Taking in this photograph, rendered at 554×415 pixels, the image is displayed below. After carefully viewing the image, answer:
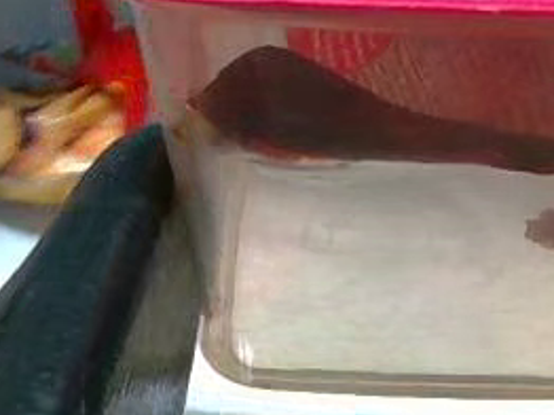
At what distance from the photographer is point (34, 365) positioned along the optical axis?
0.211 feet

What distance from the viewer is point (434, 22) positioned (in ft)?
0.205

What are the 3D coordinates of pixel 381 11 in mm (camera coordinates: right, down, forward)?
(8, -14, 62)

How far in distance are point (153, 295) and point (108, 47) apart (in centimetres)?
29.3

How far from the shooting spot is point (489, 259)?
3.64 inches

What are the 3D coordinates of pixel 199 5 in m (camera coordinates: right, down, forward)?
(-0.006, -0.015, 0.063)

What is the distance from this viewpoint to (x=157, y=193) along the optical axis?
0.084 metres

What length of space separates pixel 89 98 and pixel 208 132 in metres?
0.280

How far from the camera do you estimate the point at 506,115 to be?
0.073 m

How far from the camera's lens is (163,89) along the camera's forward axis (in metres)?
0.073

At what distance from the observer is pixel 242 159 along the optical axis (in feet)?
0.262

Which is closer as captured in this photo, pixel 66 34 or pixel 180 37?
pixel 180 37

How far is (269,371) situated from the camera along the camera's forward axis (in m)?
0.110

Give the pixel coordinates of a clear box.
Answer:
(440, 219)

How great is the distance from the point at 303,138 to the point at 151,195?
0.016 m
